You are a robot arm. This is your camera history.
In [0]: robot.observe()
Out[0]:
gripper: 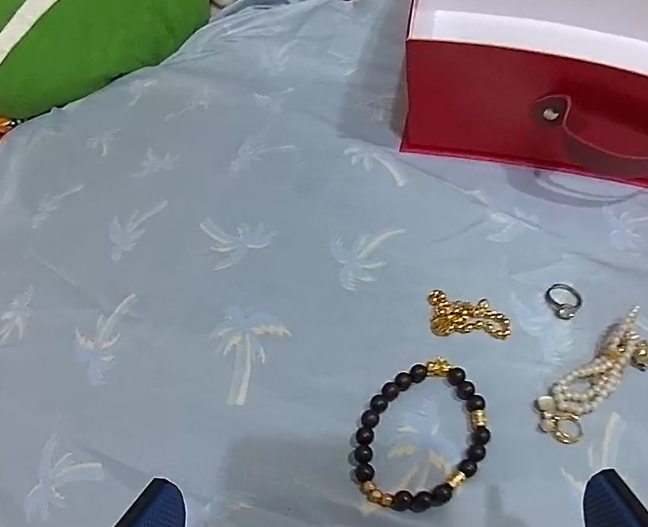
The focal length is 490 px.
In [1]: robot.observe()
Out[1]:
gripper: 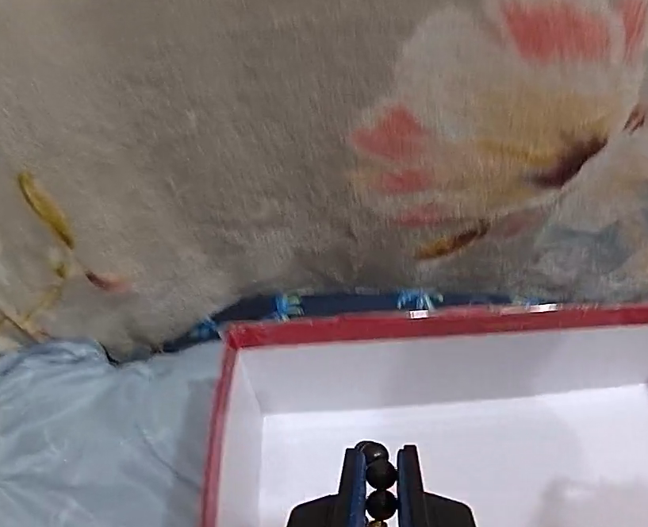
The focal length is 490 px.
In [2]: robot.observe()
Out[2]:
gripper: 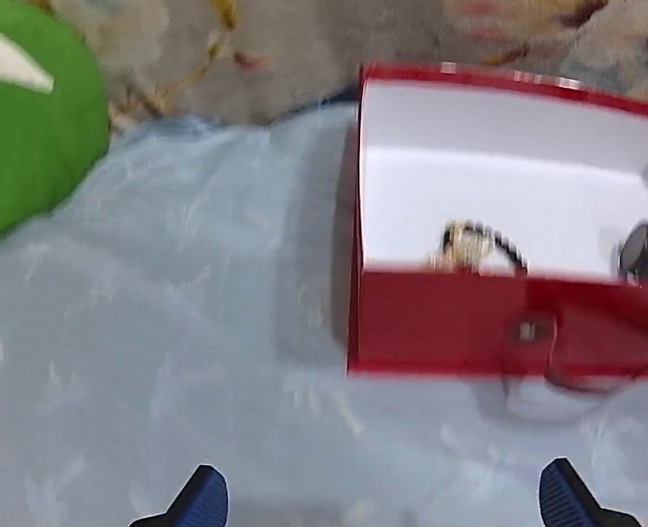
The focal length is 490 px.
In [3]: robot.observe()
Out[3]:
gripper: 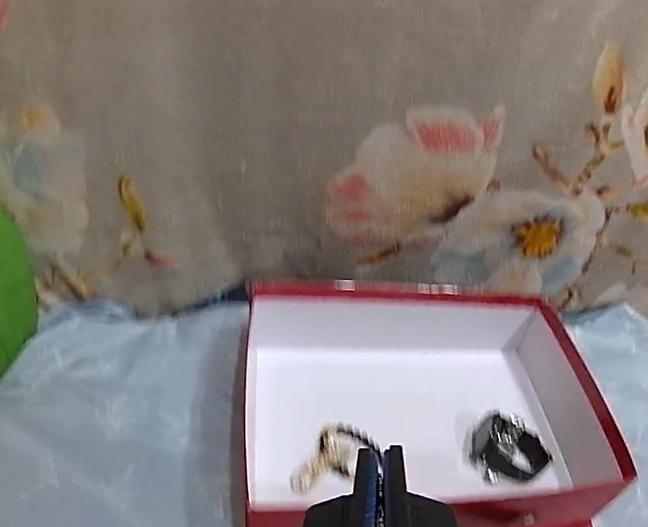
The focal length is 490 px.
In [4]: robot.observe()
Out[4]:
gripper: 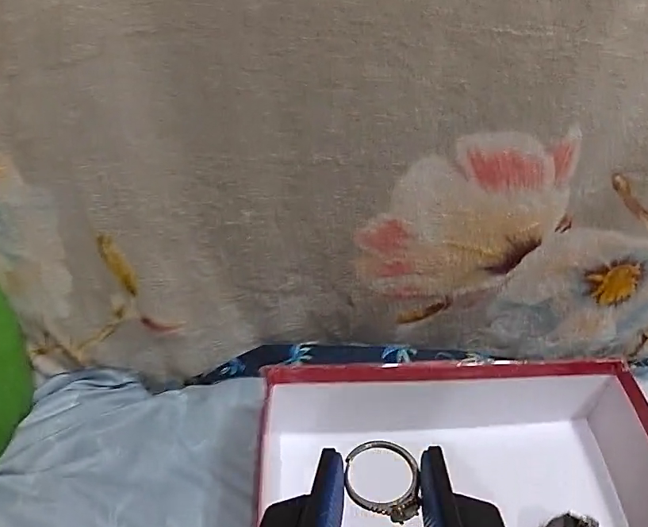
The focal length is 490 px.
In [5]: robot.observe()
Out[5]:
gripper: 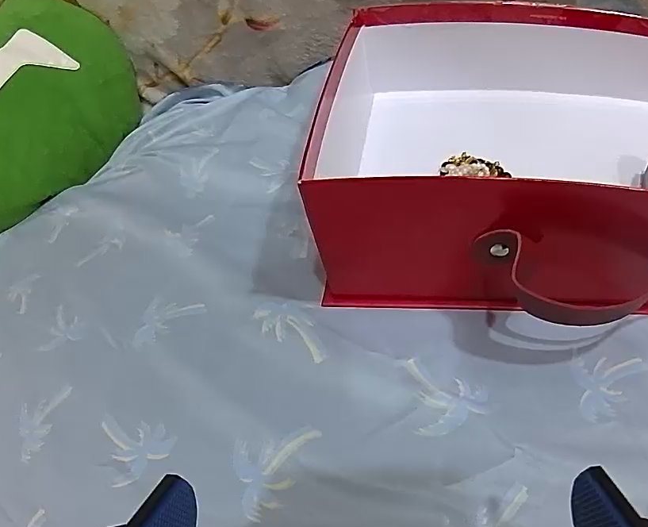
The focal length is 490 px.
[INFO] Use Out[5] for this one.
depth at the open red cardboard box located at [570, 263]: 23.2 centimetres
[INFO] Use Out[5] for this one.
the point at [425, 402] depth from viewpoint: 22.8 centimetres
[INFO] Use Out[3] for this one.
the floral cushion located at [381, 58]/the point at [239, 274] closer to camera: the floral cushion located at [381, 58]
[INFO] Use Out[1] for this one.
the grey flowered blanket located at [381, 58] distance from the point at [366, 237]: 13.3 centimetres
